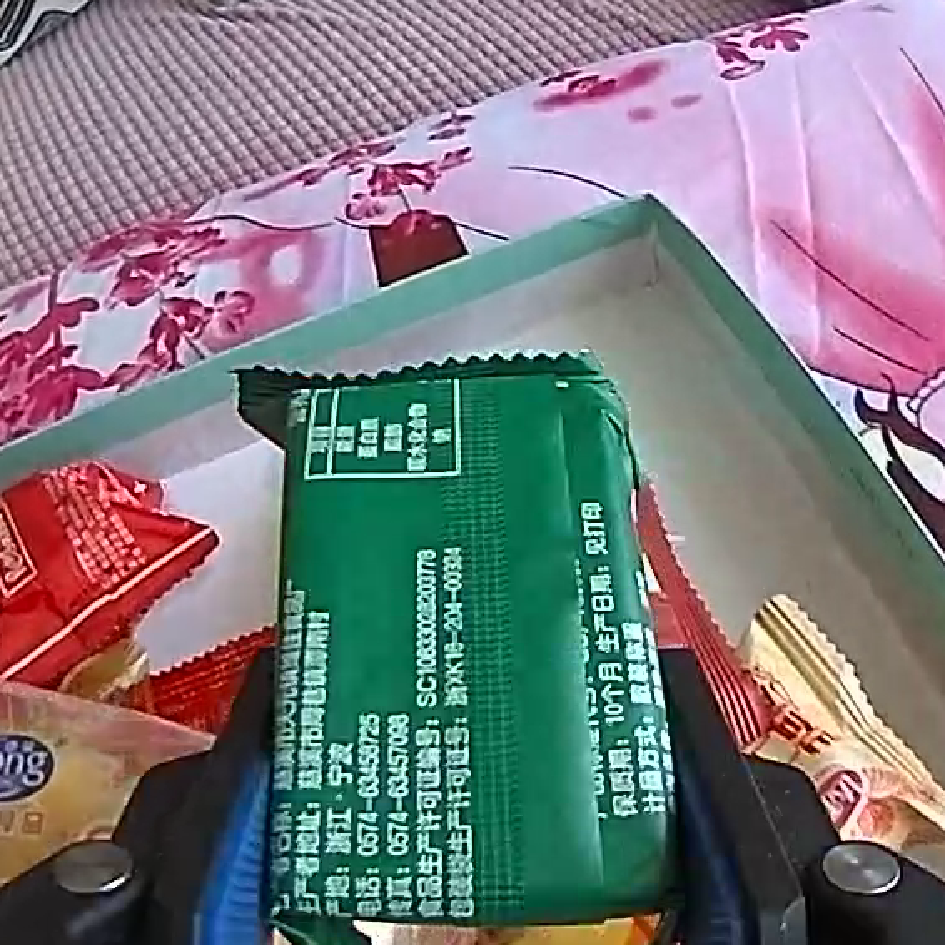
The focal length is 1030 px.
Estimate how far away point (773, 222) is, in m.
0.29
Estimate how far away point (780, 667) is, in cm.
17.4
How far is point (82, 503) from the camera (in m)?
0.22
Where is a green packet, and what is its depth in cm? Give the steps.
Location: (476, 760)
Endpoints: (279, 656), (649, 632)
Apparent size = √((649 - 279)² + (656 - 632)²) = 371 px
Real size ≈ 3.8 cm
Distance = focal length × real size / apparent size = 1030 × 3.8 / 371 = 10.5 cm
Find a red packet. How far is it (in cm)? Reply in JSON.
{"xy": [77, 550], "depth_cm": 21.5}
